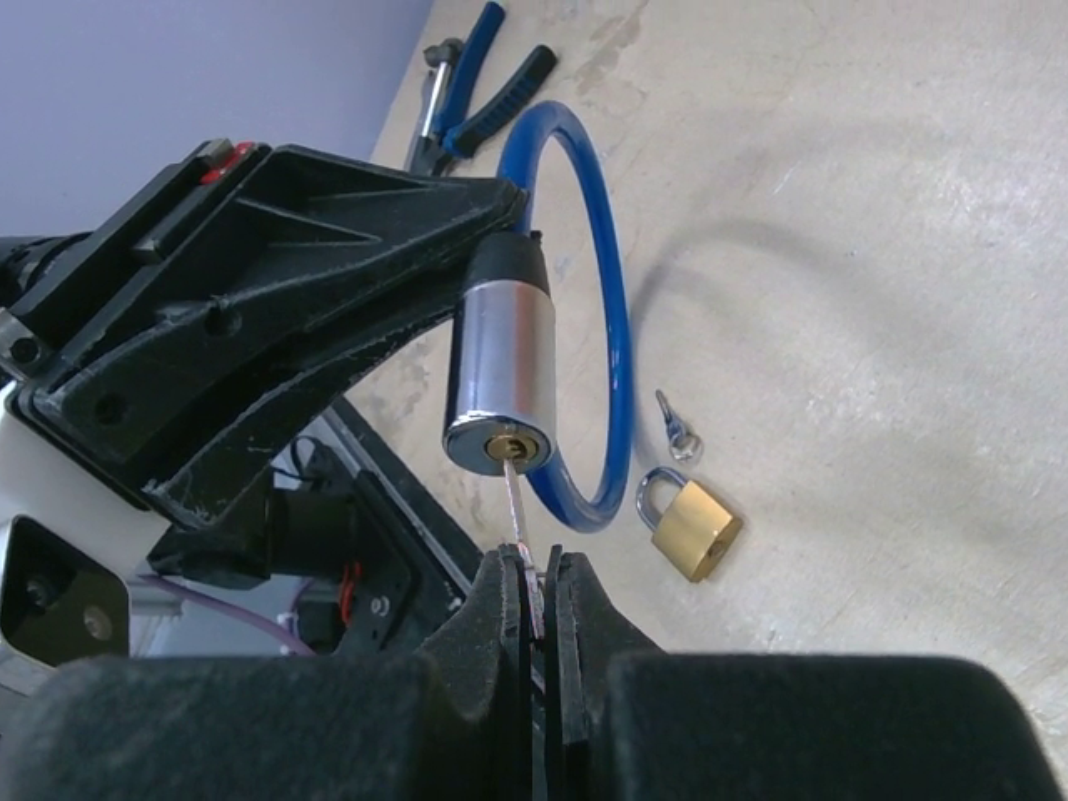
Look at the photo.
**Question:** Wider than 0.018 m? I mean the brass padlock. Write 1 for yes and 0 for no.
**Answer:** 1

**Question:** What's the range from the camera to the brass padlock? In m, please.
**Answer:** ~0.330 m.

